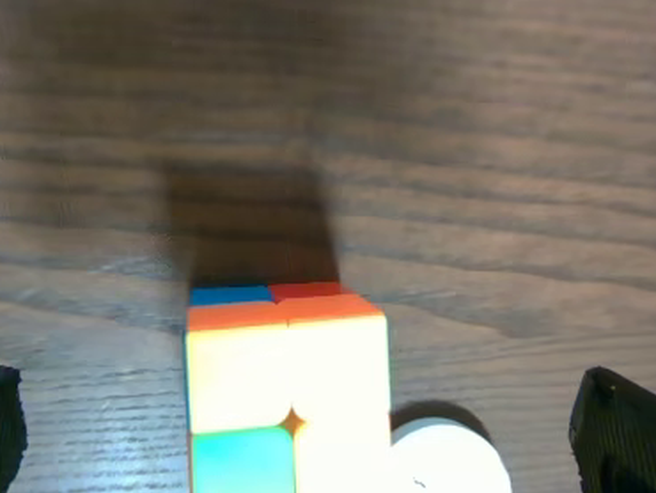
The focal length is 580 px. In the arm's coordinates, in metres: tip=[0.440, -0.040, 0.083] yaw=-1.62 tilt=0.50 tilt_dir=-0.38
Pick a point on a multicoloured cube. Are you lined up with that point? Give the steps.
Multicoloured cube: at (288, 343)
Spot straight below the gripper: (256, 340)
Offset right in the image ~ 0.008 m
Offset up in the image ~ -0.001 m
Image right, in the arm's axes = (cos(yaw), sin(yaw)) = (cos(-1.62), sin(-1.62)) = (-0.049, -0.999)
Image up, in the arm's axes = (-sin(yaw), cos(yaw)) = (0.999, -0.049)
Move = offset right * image right + offset up * image up = 0.008 * (-0.049, -0.999) + (-0.001) * (0.999, -0.049) = (-0.001, -0.008) m
Goal = tip + move = (0.440, -0.040) + (-0.001, -0.008) = (0.439, -0.048) m
Length of the move = sqrt((-0.001)**2 + (-0.008)**2) = 0.008 m
Lined up (within 0.02 m)? 0.008 < 0.02, so yes
